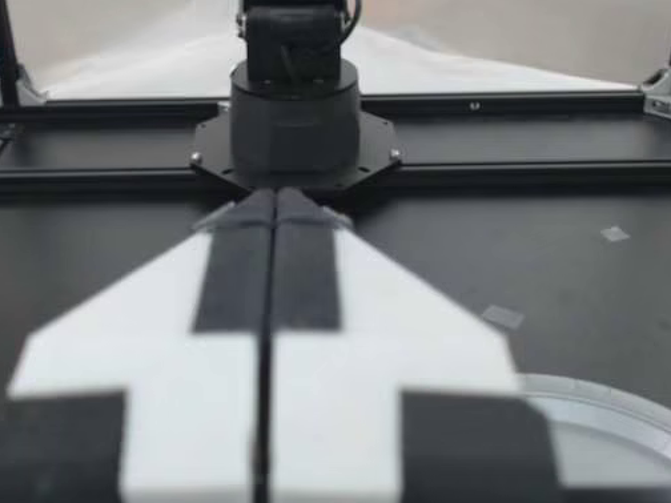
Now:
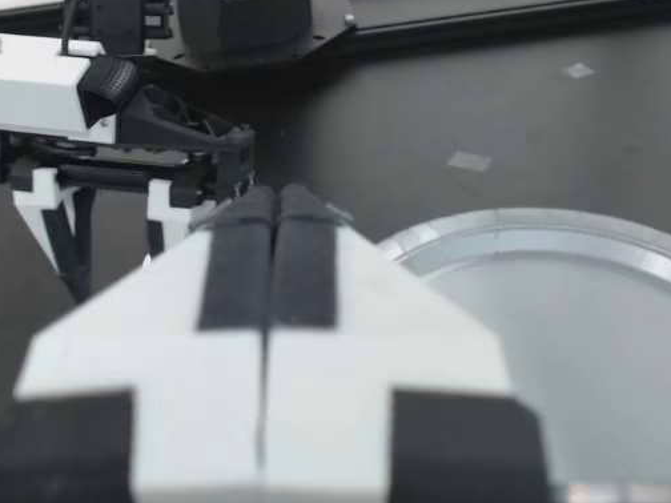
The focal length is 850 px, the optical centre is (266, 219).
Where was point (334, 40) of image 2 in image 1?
[379, 174]
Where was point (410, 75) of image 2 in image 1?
[449, 217]
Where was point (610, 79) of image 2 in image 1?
[644, 246]
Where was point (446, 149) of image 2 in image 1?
[480, 299]
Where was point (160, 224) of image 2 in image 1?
hidden
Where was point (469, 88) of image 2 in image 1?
[506, 238]
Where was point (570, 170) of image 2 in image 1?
[600, 339]
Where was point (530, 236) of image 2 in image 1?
[558, 405]
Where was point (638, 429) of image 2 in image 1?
out of view
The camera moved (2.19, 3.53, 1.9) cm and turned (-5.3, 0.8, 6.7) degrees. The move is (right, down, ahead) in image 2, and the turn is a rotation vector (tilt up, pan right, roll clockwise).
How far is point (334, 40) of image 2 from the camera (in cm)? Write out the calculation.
Same point in image 1: (379, 174)
Lens distortion: small
With the camera's turn undone = (379, 174) rotated by (5.3, -0.8, -6.7) degrees = (357, 83)
Disparity in y = 83 - 40 = 43 px
Pixels from centre = 83 - 219 = -136 px
Depth = (focal length * move down - pixels from centre * move ahead) / disparity = (850 * 3.53 - (-136) * 1.9) / 43 = (3000.5 - (-258.4)) / 43 = 3258.9 / 43 = 75.8 cm
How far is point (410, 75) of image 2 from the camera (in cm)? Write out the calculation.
Same point in image 1: (449, 217)
Lens distortion: small
With the camera's turn undone = (449, 217) rotated by (5.3, -0.8, -6.7) degrees = (432, 118)
Disparity in y = 118 - 75 = 43 px
Pixels from centre = 118 - 219 = -101 px
Depth = (focal length * move down - pixels from centre * move ahead) / disparity = (850 * 3.53 - (-101) * 1.9) / 43 = (3000.5 - (-191.9)) / 43 = 3192.4 / 43 = 74.2 cm
